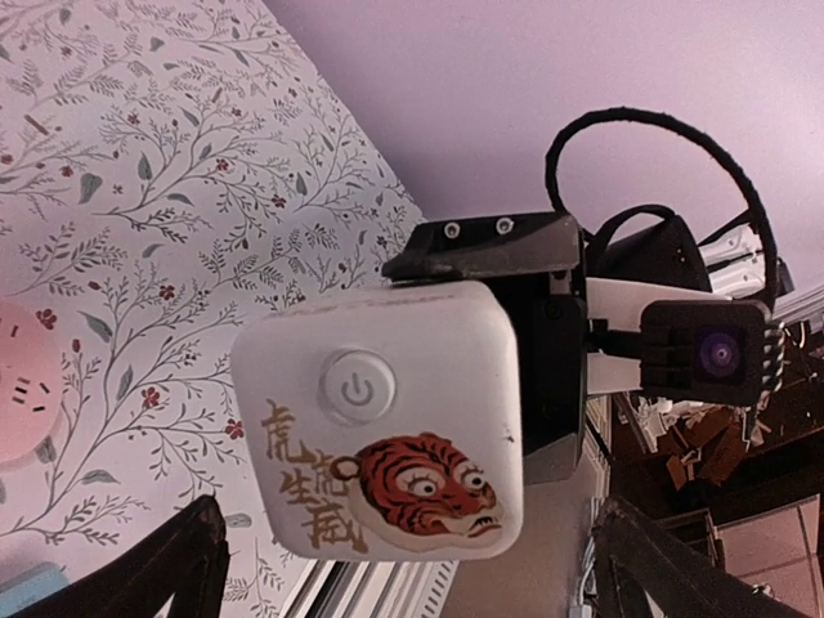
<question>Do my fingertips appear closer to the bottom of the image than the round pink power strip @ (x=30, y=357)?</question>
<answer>yes</answer>
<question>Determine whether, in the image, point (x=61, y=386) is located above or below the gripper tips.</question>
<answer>above</answer>
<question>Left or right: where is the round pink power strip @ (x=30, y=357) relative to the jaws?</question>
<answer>left</answer>
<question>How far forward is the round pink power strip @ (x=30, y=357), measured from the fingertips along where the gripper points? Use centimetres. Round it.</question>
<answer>approx. 10 cm</answer>
